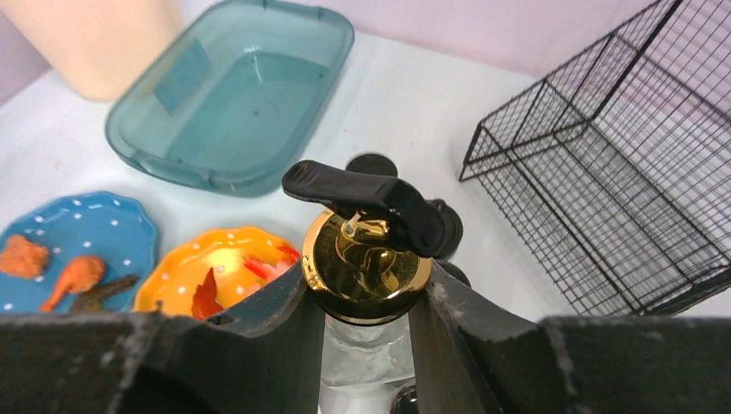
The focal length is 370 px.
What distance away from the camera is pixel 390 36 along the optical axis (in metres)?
0.695

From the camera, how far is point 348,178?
0.089m

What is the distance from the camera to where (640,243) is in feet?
1.565

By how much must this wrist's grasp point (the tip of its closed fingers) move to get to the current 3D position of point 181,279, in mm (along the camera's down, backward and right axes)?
(65, -276, -216)

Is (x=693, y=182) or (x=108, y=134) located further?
(x=693, y=182)

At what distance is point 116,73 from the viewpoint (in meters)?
0.548

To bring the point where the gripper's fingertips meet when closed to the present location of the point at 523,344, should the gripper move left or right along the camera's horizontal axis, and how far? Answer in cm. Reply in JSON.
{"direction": "right", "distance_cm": 1.9}

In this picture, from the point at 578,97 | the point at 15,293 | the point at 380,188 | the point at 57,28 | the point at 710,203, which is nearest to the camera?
the point at 380,188

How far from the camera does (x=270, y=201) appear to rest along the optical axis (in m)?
0.498

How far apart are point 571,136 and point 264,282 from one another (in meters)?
0.500

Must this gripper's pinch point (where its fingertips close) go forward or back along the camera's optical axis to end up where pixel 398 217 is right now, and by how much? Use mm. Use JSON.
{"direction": "back", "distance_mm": 66}

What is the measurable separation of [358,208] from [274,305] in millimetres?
29

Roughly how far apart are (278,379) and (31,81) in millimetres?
812

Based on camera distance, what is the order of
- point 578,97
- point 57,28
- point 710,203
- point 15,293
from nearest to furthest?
1. point 15,293
2. point 57,28
3. point 710,203
4. point 578,97

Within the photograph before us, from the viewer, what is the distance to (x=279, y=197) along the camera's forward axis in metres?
0.501

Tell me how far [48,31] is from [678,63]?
90.1cm

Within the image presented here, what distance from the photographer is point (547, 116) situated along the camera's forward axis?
1.960ft

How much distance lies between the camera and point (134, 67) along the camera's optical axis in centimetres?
54.8

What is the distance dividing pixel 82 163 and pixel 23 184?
0.240 ft

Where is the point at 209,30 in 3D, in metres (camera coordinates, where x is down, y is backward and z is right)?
(-0.283, -0.585, -0.254)

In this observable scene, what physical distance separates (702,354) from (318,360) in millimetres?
100

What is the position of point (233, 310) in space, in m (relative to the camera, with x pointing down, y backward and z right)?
(0.023, -0.082, -0.030)

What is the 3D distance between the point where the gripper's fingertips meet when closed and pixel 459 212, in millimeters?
369

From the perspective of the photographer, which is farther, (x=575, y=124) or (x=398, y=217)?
(x=575, y=124)

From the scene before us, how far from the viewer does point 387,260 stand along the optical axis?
4.01 inches

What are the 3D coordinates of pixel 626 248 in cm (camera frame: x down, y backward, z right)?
(5.2, -47.3, 33.2)

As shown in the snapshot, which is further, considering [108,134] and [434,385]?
[108,134]
